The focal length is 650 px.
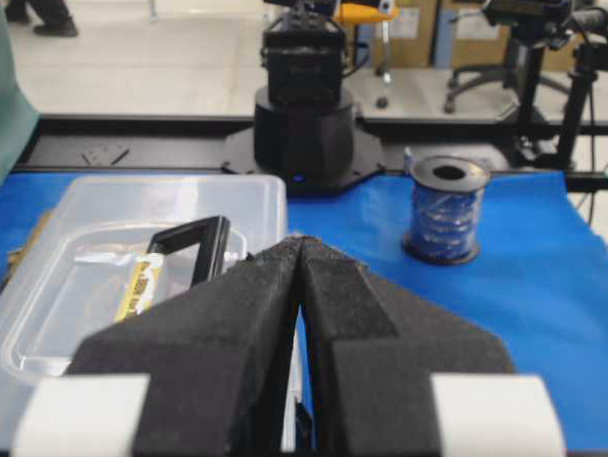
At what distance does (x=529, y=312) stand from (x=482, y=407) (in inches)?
2.20

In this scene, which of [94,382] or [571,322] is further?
[571,322]

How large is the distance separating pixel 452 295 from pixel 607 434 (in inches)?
2.38

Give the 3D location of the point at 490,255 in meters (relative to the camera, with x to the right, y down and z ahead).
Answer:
(0.166, 0.024, 0.582)

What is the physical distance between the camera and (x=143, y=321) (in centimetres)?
7.2

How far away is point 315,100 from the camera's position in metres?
0.655

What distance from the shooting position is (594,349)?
0.301 ft

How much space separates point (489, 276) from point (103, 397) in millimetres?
91

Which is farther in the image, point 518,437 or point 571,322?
point 571,322

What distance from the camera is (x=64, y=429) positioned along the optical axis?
0.056 meters

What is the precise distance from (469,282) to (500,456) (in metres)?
0.084

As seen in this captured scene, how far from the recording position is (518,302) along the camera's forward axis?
0.370 ft

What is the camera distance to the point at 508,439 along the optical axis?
2.14 inches

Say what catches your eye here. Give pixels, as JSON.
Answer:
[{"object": "box", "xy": [79, 286]}]

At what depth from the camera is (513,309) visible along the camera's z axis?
113 millimetres

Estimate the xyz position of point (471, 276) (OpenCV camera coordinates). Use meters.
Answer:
(0.034, 0.010, 0.134)

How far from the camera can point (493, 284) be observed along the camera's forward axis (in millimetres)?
124
